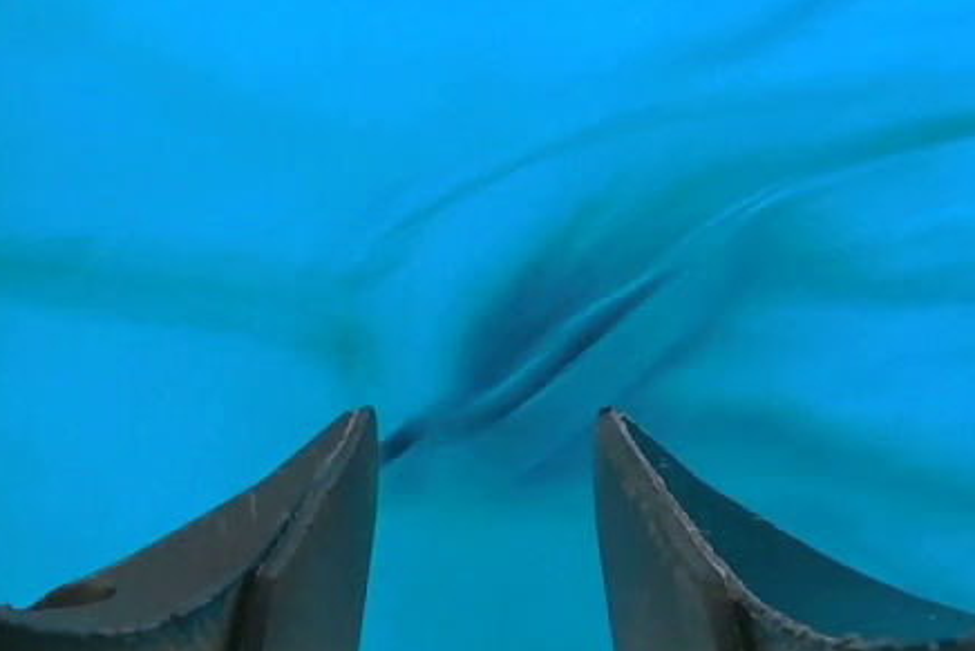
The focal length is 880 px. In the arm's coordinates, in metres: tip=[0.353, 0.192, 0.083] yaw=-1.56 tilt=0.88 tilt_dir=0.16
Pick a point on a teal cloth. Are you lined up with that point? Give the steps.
Teal cloth: pixel (168, 157)
Going straight down, the gripper lands at: (534, 402)
Gap right in the image ≈ -0.092 m
Gap up in the image ≈ 0.061 m
Image right, in the arm's axes = (cos(yaw), sin(yaw)) = (cos(-1.56), sin(-1.56)) = (0.011, -1.000)
Image up, in the arm's axes = (-sin(yaw), cos(yaw)) = (1.000, 0.011)
Move = gap right · image right + gap up · image up = -0.092 · (0.011, -1.000) + 0.061 · (1.000, 0.011) = (0.060, 0.093) m
Goal = tip + move = (0.353, 0.192) + (0.060, 0.093) = (0.413, 0.285) m
Distance to move = √(0.060² + 0.093²) = 0.111 m
Lined up (within 0.02 m)? 0.111 ≥ 0.02, so no
